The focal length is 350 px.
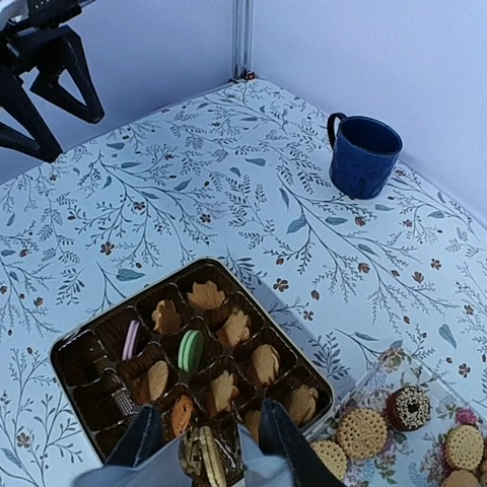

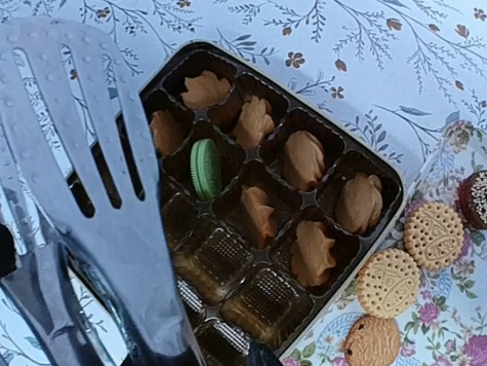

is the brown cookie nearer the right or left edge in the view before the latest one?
left
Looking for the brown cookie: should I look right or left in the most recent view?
right
